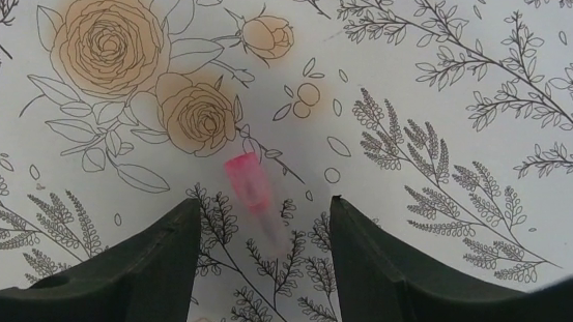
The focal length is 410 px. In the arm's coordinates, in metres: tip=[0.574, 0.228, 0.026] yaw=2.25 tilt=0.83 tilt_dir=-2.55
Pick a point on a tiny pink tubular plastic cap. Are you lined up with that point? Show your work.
Tiny pink tubular plastic cap: at (246, 175)
Where the gripper would land, going straight down: (263, 204)
Gap right in the image ≈ -0.007 m
Gap up in the image ≈ 0.011 m
Image right, in the arm's axes = (cos(yaw), sin(yaw)) = (cos(2.25), sin(2.25)) = (-0.628, 0.778)
Image up, in the arm's axes = (-sin(yaw), cos(yaw)) = (-0.778, -0.628)
Move = gap right * image right + gap up * image up = -0.007 * (-0.628, 0.778) + 0.011 * (-0.778, -0.628) = (-0.004, -0.012) m
Goal = tip + move = (0.574, 0.228) + (-0.004, -0.012) = (0.570, 0.216) m
Distance to move = sqrt((-0.004)^2 + (-0.012)^2) = 0.013 m
Lined up (within 0.02 m)? 0.013 < 0.02, so yes
